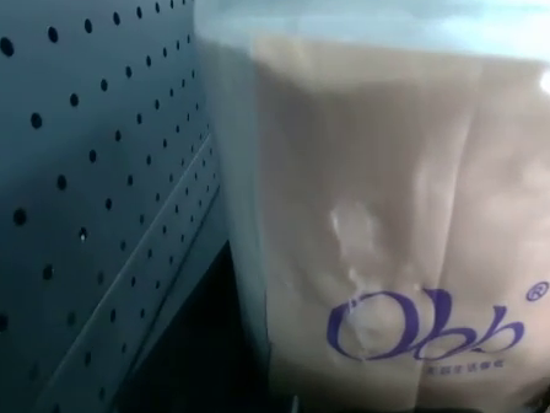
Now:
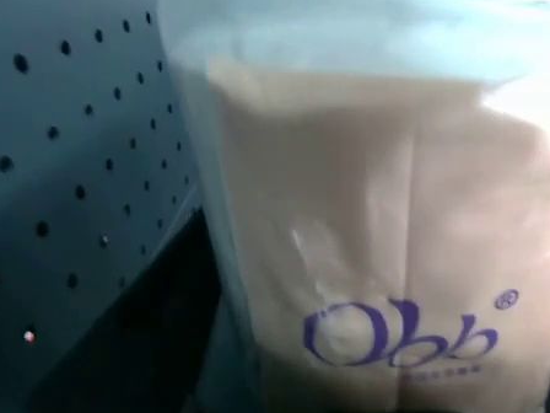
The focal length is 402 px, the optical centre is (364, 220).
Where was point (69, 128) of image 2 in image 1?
[54, 117]
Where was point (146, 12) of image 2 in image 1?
[137, 8]
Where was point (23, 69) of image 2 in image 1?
[10, 53]
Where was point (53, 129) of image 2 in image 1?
[36, 116]
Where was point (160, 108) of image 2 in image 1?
[147, 103]
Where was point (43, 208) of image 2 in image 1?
[22, 196]
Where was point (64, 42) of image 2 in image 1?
[51, 29]
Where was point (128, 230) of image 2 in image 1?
[109, 224]
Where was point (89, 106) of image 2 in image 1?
[74, 96]
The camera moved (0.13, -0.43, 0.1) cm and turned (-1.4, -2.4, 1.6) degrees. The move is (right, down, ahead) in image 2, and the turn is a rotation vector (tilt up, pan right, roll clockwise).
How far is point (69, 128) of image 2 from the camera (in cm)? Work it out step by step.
Match in image 1: (54, 117)
Lens distortion: small
With the camera's turn undone = (54, 117) rotated by (1.4, 2.4, -1.6) degrees = (75, 118)
Parallax in y = 118 - 128 = -10 px
Pixels from centre = 118 - 220 = -102 px
Depth = (focal length * move down - pixels from centre * move ahead) / parallax = (402 * (-0.43) - (-102) * 0.1) / (-10) = (-172.86 - (-10.2)) / (-10) = -162.66 / (-10) = 16.3 cm
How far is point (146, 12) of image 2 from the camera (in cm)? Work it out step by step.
Match in image 1: (137, 8)
Lens distortion: small
With the camera's turn undone = (137, 8) rotated by (1.4, 2.4, -1.6) degrees = (150, 6)
Parallax in y = 6 - 12 = -6 px, too small to triangulate
Depth ≈ 21.7 cm
